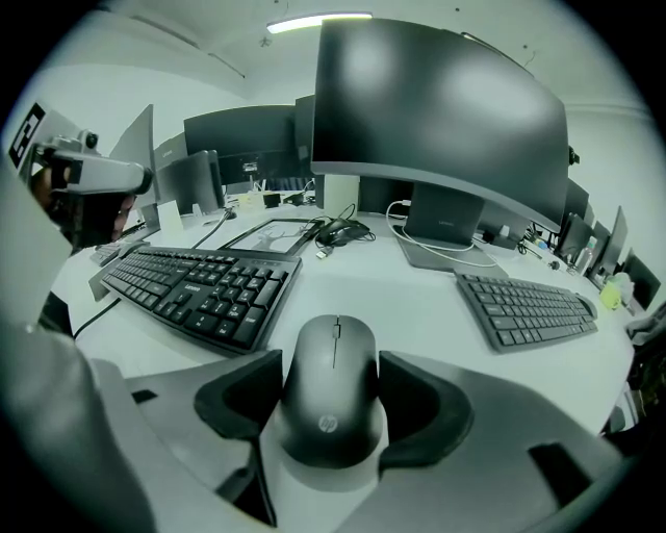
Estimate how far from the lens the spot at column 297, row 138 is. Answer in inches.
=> About 22.0 inches
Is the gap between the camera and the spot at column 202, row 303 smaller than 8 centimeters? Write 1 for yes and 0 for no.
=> 0
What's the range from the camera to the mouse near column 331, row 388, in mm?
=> About 73 millimeters
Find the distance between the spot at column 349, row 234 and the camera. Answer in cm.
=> About 29.0 centimeters
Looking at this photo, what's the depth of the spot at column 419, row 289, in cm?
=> About 19.0 centimeters
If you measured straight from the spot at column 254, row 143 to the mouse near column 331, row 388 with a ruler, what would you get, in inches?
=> About 35.7 inches
